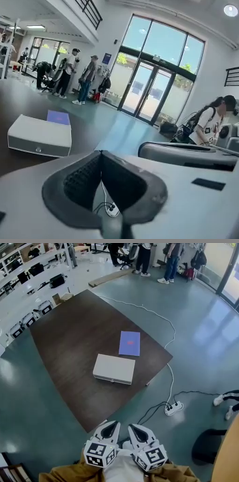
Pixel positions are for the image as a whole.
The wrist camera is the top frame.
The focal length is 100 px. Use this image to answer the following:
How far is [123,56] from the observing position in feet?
13.219

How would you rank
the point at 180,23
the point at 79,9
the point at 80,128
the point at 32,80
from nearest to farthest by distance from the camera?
the point at 80,128
the point at 79,9
the point at 180,23
the point at 32,80

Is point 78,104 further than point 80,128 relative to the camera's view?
Yes

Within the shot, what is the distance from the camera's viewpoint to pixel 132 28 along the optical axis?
3.614m

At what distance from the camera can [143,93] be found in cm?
439.9

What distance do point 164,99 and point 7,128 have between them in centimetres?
484.7

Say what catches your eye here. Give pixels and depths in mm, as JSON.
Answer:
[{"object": "box", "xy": [40, 134], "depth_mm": 330}]

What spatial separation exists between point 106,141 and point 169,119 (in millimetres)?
3513

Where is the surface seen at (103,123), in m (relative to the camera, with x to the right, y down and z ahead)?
(-0.434, 0.128, 2.822)

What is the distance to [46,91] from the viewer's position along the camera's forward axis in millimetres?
3208

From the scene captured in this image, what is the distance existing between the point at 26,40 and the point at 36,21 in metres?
2.872

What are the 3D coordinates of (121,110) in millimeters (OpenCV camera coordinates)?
(83, -380, 4661)

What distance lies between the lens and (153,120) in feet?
15.182

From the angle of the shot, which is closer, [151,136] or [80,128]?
[80,128]

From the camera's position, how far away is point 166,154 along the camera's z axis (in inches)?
4.26

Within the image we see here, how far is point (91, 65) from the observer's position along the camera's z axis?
9.616ft

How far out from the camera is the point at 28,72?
402.5cm

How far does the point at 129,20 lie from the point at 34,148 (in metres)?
5.471
